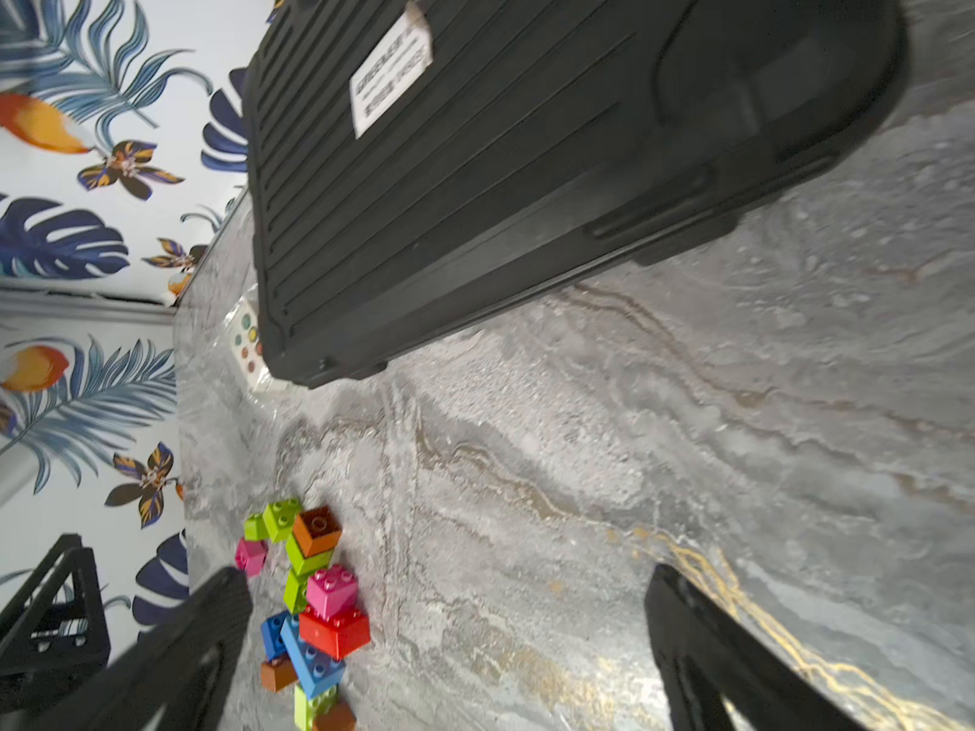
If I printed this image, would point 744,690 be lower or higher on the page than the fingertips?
lower

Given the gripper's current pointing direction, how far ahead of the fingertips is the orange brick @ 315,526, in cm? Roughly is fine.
21 centimeters

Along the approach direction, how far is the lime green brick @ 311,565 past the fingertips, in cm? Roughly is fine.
19 centimeters

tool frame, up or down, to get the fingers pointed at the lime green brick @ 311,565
down

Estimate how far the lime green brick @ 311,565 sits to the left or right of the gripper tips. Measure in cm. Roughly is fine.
left 13 centimeters

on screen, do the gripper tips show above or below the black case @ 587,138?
below

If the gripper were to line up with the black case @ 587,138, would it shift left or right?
right

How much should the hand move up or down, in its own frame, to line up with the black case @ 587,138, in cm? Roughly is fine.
up 9 centimeters

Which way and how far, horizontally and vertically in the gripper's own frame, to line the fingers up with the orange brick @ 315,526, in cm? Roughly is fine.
left 13 centimeters, down 21 centimeters

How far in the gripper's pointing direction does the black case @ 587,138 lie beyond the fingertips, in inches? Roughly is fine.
4 inches

